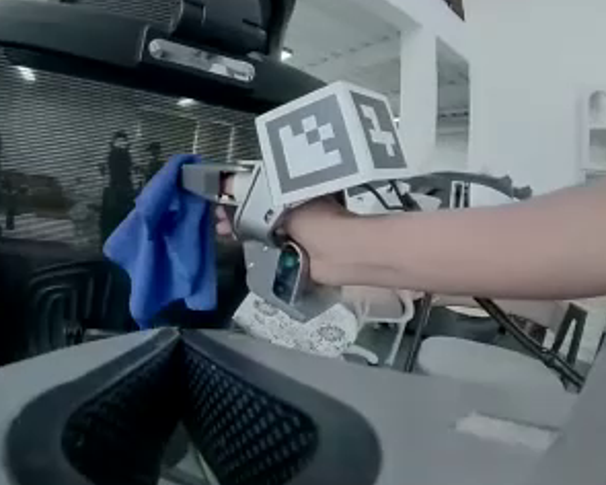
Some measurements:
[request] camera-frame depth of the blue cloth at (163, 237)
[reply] approx. 29.8 centimeters
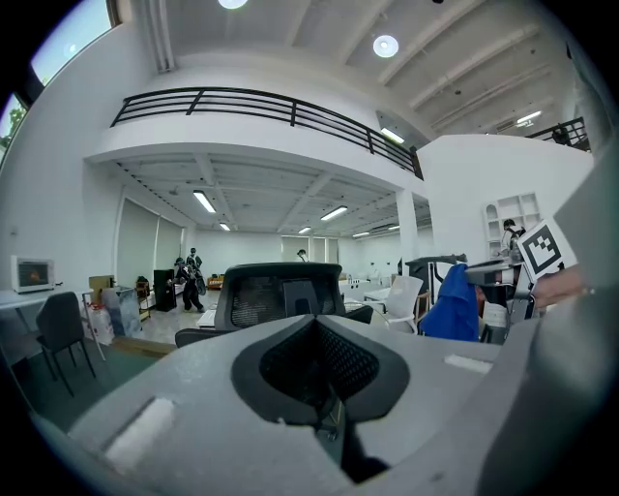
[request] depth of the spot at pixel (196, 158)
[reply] approx. 148.2 centimeters
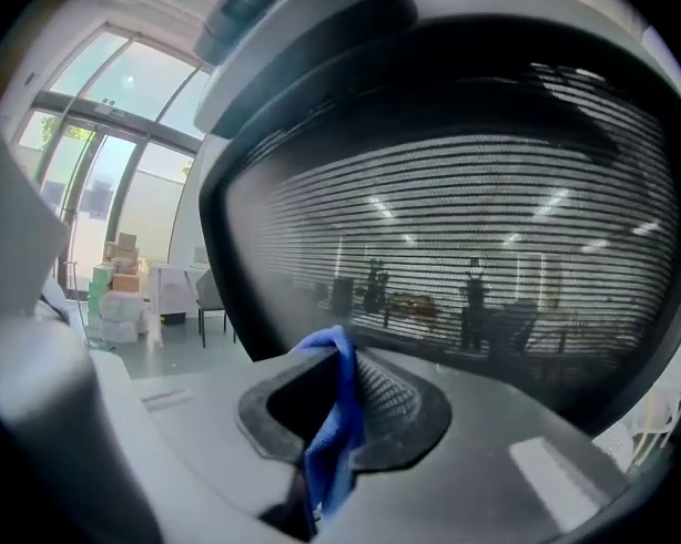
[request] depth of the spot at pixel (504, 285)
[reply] approx. 7.2 centimeters
